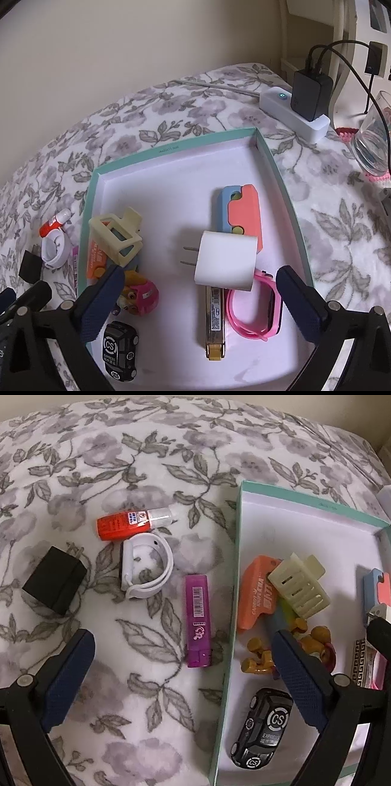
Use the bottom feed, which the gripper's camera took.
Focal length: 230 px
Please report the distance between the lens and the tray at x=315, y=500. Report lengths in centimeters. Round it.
Its depth is about 23 cm.
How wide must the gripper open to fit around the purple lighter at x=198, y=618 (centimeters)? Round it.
2 cm, roughly.
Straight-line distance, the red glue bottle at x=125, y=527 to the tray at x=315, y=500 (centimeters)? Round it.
Around 21 cm, point to point.
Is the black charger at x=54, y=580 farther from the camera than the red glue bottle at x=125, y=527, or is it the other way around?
I think the red glue bottle.
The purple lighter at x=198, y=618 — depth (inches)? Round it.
It's 7 in away.
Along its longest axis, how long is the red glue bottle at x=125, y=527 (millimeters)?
It comes to about 75 mm.
